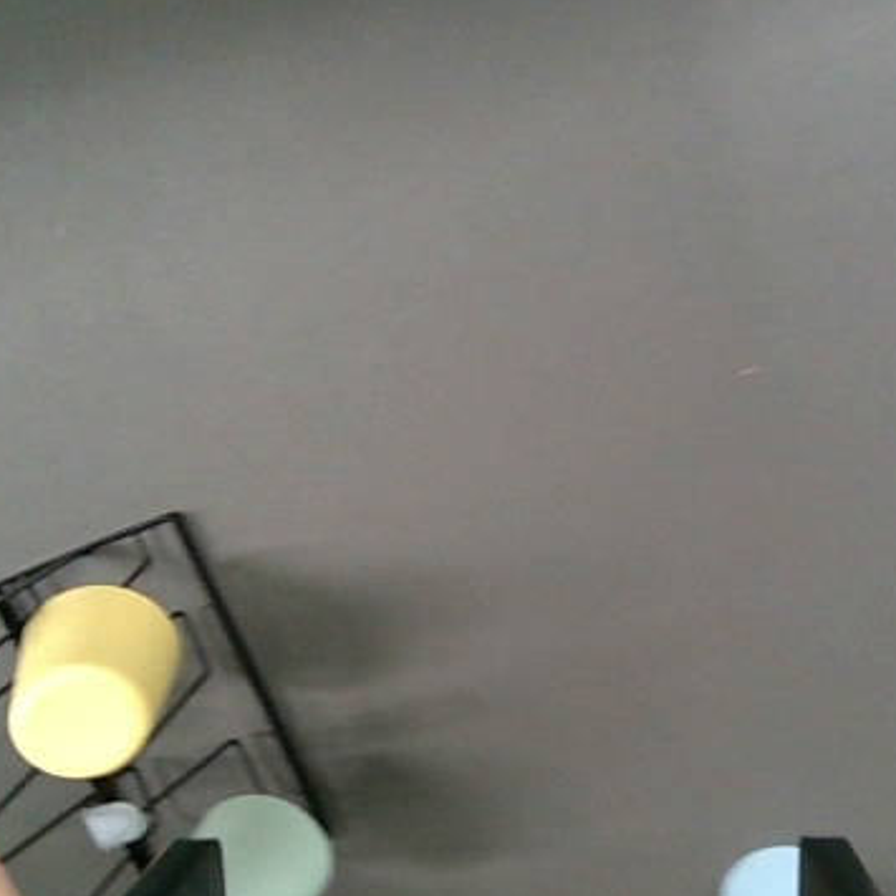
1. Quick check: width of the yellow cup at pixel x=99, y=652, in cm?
~7 centimetres
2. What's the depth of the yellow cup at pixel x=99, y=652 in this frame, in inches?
~18 inches
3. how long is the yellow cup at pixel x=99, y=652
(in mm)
~100 millimetres
